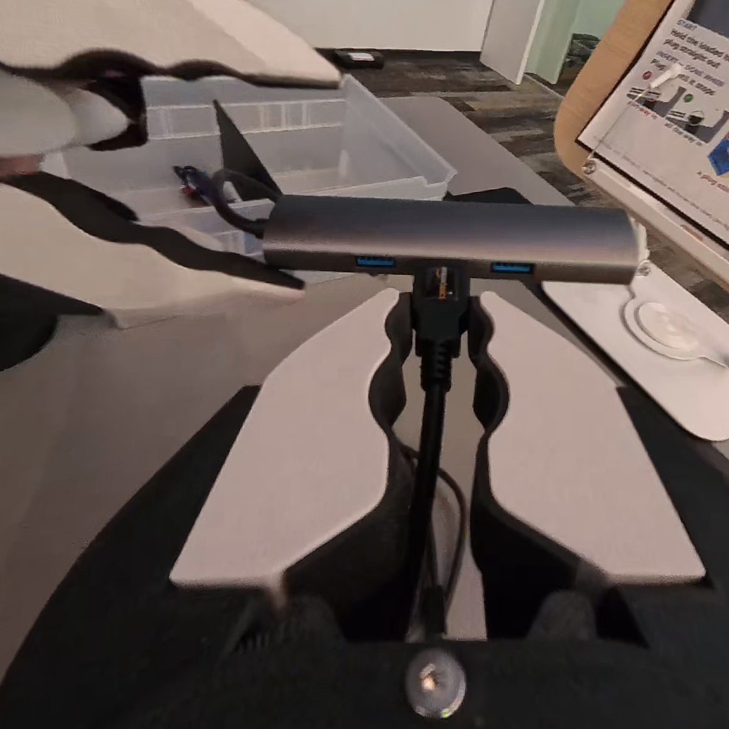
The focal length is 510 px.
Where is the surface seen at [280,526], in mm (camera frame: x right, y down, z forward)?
(-10, 22, 74)

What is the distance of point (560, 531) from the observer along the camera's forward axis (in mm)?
68

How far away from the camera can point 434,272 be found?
139mm

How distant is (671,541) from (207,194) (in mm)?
506

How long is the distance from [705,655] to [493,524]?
2.8cm

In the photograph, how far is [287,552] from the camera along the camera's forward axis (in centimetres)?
7.1

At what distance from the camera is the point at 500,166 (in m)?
0.66

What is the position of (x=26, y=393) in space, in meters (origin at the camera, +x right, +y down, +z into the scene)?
(-0.210, 0.016, 0.368)

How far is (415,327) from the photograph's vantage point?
0.13 meters

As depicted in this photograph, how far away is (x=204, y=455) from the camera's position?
0.09 metres

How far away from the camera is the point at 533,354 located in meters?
0.10

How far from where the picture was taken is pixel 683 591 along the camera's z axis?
0.194ft

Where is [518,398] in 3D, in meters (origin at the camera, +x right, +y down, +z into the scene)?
(0.029, 0.006, 0.090)

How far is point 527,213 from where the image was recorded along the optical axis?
0.14 metres
